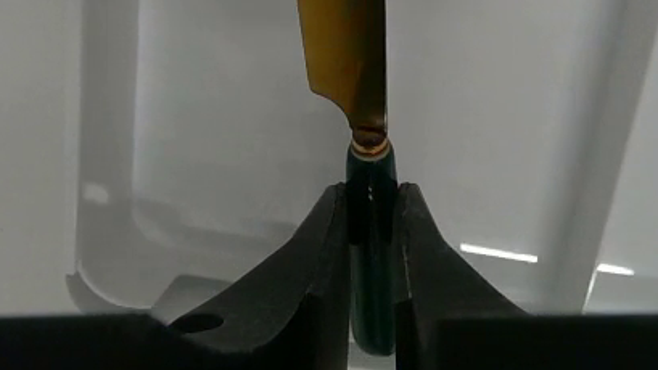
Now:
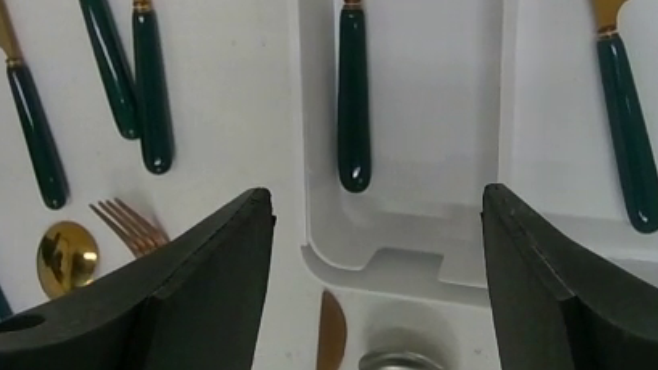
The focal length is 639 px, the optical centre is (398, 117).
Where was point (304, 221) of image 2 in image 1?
[73, 243]
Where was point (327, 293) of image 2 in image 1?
hidden
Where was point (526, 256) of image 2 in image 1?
on the gripper
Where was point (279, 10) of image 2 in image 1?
out of view
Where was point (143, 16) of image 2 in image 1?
out of view
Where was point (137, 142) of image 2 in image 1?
out of view
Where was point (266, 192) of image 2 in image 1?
moved
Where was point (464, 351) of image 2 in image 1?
out of view
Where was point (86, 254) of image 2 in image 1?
out of view
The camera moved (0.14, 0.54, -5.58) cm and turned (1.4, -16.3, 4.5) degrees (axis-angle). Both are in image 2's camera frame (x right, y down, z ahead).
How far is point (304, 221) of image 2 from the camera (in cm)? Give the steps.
Same point in image 1: (73, 243)
Lens distortion: small
Corrected for the turn = (73, 243) rotated by (-1.4, 16.3, -4.5) degrees = (287, 263)
Disparity in y = 263 - 221 = 42 px
Pixels from centre = 263 - 117 = 146 px
Depth = (focal length · move down - pixels from centre · move ahead) / disparity = (639 · 0.54 - 146 · (-5.58)) / 42 = (345.06 - (-814.68)) / 42 = 1159.74 / 42 = 27.6 cm
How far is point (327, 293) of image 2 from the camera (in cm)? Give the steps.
Same point in image 1: hidden, so can't triangulate
Depth ≈ 32.7 cm
